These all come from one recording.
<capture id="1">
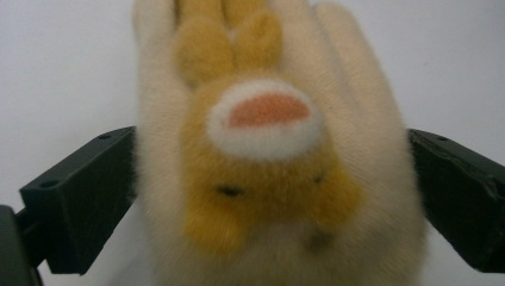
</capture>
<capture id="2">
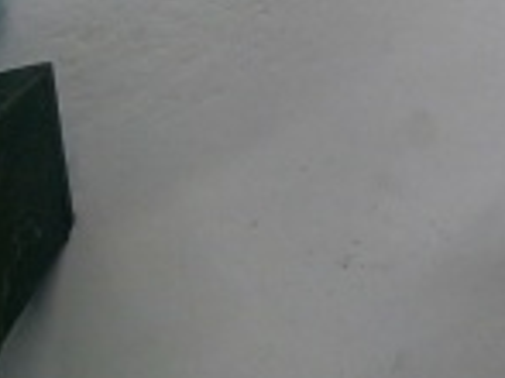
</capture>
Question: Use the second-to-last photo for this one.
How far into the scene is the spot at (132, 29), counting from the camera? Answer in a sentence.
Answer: The range from the camera to the spot at (132, 29) is 13.6 cm.

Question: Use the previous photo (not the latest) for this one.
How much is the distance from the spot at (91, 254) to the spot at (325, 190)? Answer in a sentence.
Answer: From the spot at (91, 254) to the spot at (325, 190) it is 6.6 cm.

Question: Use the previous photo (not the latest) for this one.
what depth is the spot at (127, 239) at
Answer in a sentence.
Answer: The depth of the spot at (127, 239) is 9.6 cm.

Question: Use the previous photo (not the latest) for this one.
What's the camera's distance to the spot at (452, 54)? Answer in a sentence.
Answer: The depth of the spot at (452, 54) is 13.4 cm.

